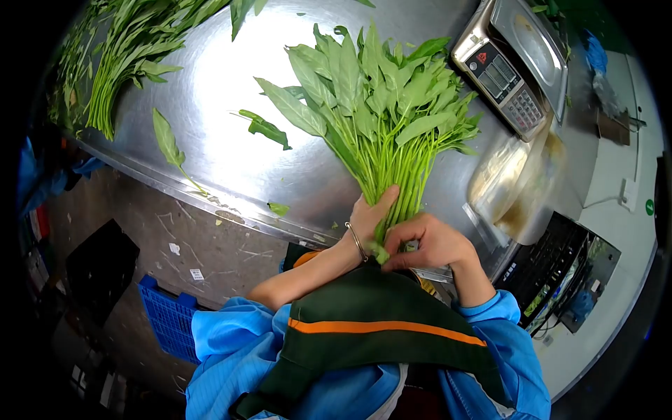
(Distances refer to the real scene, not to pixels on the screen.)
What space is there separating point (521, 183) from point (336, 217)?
50.4cm

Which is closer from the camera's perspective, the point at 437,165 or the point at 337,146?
the point at 337,146

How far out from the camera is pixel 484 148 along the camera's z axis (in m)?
0.45

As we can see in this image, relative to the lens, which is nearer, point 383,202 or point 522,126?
point 383,202

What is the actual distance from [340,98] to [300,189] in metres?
0.19

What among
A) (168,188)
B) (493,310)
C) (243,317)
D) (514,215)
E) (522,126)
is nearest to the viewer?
(243,317)

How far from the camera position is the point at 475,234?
1.781ft

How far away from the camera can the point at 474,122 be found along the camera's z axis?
410 mm

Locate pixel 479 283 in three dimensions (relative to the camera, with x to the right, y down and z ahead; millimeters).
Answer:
(194, 112, 252)

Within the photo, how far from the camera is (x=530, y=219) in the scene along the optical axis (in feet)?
1.83

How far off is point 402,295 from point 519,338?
197mm

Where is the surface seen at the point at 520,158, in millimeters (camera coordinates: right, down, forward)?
(530, -145, 477)

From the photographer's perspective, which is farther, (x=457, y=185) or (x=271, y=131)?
(x=457, y=185)

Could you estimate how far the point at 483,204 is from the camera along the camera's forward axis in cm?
50.6

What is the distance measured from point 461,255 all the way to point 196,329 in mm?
341

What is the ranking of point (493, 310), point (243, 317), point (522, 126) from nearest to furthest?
1. point (243, 317)
2. point (493, 310)
3. point (522, 126)

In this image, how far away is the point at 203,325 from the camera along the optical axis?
17.4 centimetres

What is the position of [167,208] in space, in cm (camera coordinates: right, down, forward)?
(-118.8, 1.3, 108.6)

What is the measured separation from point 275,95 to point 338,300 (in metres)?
0.34

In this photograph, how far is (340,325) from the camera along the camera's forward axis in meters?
0.18

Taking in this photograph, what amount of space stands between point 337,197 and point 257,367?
34.6 centimetres

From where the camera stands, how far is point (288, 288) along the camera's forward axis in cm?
27.5

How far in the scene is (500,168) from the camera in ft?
1.58
